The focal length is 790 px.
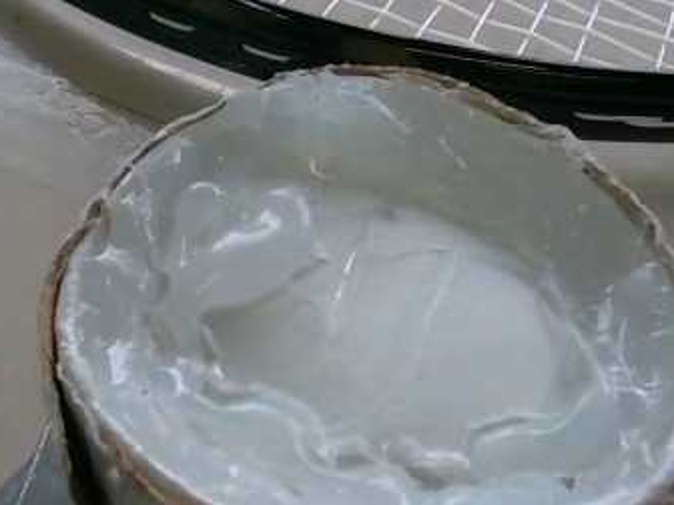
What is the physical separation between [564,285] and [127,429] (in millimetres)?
39

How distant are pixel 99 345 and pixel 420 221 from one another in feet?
0.100

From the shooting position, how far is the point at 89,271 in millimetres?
63

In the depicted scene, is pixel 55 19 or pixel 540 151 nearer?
pixel 540 151

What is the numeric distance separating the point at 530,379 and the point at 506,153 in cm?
2.1

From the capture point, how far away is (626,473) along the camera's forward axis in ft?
0.203

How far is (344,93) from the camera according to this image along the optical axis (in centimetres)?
7.5

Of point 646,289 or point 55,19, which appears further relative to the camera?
point 55,19

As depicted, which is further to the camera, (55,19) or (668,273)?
(55,19)

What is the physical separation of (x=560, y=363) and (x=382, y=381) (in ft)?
0.050

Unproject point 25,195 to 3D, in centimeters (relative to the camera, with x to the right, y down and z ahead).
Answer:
(-6.0, -1.1, 14.7)

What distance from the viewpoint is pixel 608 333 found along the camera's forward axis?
0.069m

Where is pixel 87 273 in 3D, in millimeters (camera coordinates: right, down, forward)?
(-20, 2, 63)

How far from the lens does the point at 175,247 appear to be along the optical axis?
0.219 feet

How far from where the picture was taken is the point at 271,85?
2.92 inches

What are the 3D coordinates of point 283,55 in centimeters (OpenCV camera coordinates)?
(-1.2, -4.3, 17.2)

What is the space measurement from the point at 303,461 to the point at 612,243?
0.033 metres

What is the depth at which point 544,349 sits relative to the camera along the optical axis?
0.222 feet

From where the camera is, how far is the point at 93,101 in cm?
17.0

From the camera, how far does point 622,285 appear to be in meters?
0.070

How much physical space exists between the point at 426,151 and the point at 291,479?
0.108ft
